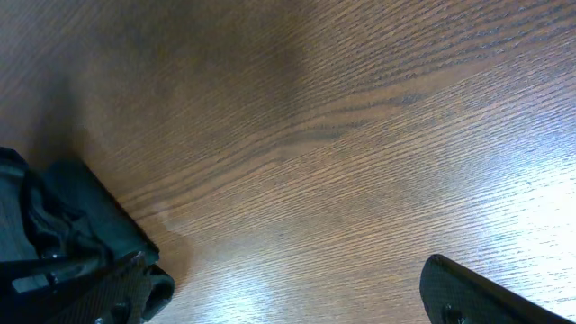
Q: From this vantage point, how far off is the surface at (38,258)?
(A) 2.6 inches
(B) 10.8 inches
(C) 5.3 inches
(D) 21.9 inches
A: B
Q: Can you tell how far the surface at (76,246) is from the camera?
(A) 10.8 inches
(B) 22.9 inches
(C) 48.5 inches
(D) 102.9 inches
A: A
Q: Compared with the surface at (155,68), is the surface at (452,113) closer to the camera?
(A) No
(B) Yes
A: B
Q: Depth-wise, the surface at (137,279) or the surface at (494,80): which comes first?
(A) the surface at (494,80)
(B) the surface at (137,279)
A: B
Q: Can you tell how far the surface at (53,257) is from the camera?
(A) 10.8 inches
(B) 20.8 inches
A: A
